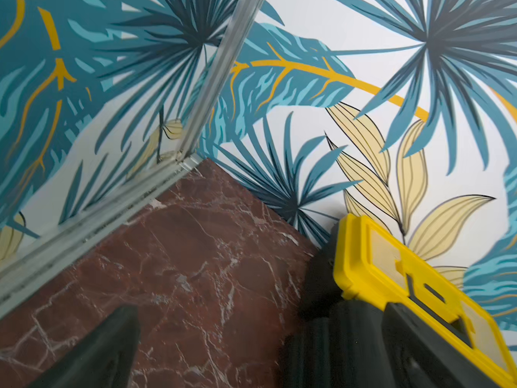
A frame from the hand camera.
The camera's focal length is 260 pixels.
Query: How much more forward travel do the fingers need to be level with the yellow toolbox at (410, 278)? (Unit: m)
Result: 0.25
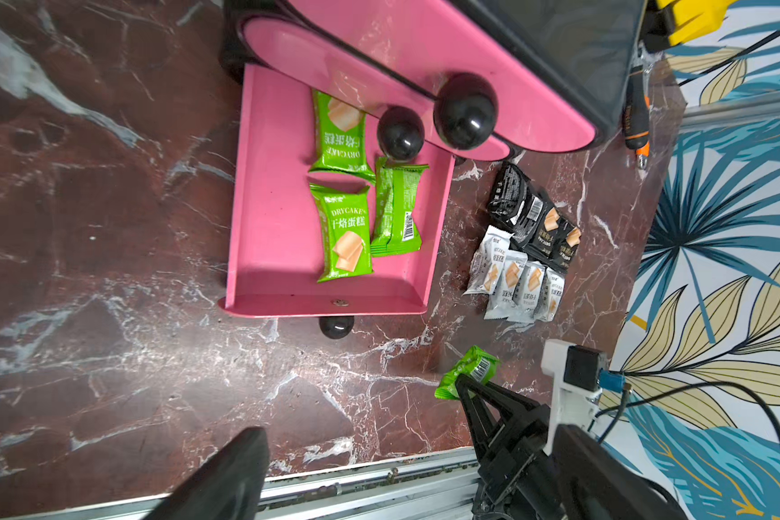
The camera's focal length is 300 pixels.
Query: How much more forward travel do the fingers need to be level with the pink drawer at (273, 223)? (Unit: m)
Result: 0.16
